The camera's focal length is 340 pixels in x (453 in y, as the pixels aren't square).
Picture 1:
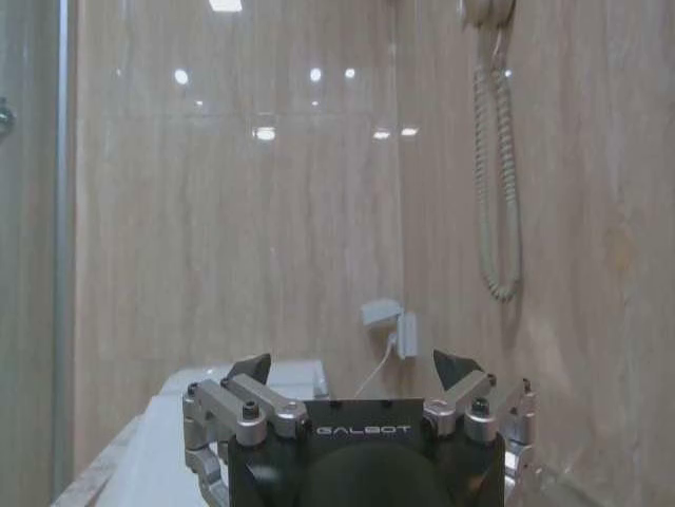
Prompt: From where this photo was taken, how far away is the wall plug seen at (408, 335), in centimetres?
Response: 95.0

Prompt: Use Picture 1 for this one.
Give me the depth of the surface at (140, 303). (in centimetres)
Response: 103.7

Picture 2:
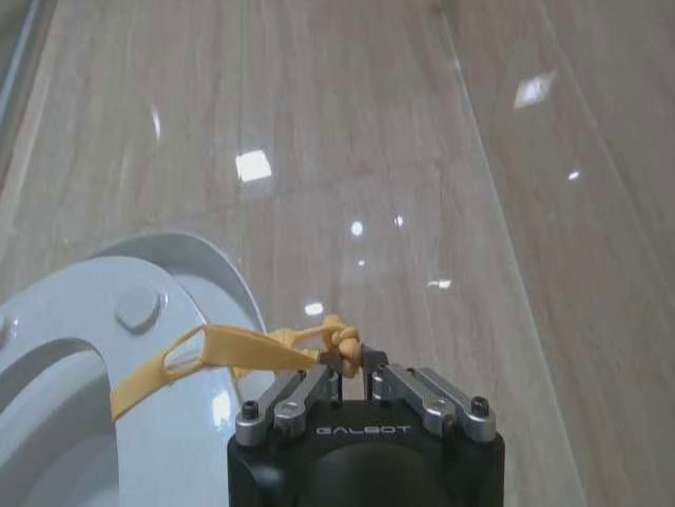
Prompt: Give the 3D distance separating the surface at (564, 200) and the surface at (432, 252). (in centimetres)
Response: 19.3

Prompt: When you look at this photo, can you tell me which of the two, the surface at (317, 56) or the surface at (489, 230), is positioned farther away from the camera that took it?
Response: surface at (317, 56)

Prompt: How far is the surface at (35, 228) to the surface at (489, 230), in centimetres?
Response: 90.8

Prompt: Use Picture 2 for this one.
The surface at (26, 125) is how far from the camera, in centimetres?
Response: 86.4

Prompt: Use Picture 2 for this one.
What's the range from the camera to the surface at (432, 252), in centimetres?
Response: 53.6

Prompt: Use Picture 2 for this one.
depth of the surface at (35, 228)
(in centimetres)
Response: 72.3

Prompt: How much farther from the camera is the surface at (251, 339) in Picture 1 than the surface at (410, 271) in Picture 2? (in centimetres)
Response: 52.4

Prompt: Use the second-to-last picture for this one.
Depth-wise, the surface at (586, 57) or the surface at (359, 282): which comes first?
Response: surface at (586, 57)

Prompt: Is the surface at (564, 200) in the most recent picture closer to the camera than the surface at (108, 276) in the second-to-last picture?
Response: Yes.

